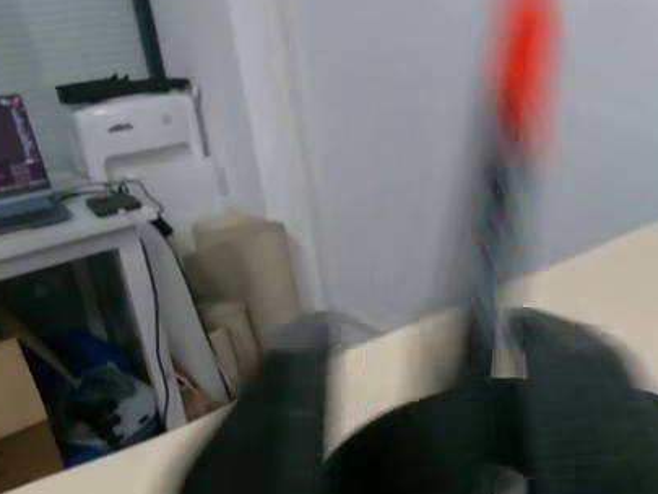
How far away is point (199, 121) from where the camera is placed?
150.8cm

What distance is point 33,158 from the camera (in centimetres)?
121.5

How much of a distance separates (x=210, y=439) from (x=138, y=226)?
3.482 feet

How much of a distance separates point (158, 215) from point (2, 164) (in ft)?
1.049

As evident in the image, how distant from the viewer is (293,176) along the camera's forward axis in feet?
4.590

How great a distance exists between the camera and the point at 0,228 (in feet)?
3.546

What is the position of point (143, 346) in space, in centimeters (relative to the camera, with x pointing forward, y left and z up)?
(114.5, 32.7, -17.8)

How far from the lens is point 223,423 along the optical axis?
7.5cm

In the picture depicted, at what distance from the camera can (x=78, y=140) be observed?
4.578 feet

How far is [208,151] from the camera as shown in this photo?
1.532m

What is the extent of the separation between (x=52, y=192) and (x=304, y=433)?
1278 millimetres

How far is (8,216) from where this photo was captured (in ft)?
3.781

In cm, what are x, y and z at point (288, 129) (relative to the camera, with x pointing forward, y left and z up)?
(137.3, 8.4, 24.8)

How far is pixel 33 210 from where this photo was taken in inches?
46.14

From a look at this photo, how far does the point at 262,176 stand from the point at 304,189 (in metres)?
0.105

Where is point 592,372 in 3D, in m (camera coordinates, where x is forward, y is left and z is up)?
(0.074, -0.031, -0.015)
